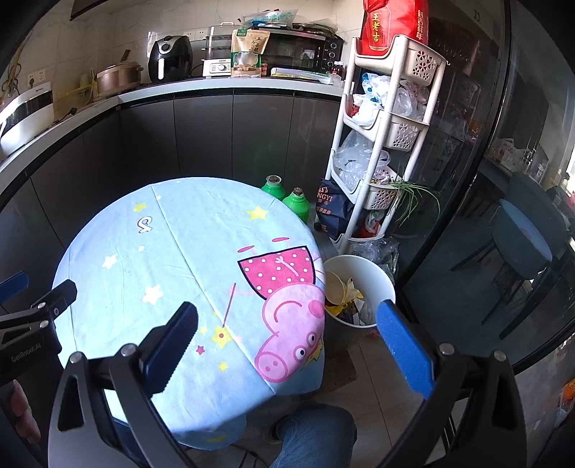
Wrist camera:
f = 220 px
**From the camera, how far is the spot at pixel (179, 172)?**
About 43.3 inches.

**Where along the depth axis is the white round plastic bin located at (373, 270), counting from the camera?**
About 20.8 inches.

**what's the real distance the spot at pixel (143, 279) to the white round plastic bin located at (373, 270)**
About 20.0 inches.

**Which one is more in the foreground, the spot at pixel (341, 194) or the spot at pixel (260, 183)?**
The spot at pixel (341, 194).

**Depth of the spot at pixel (143, 279) from the viewer?**
About 12.3 inches.

**closer to camera: the spot at pixel (112, 252) or the spot at pixel (369, 88)?**
The spot at pixel (112, 252).

**Range to the spot at pixel (362, 346)?**
About 32.6 inches.

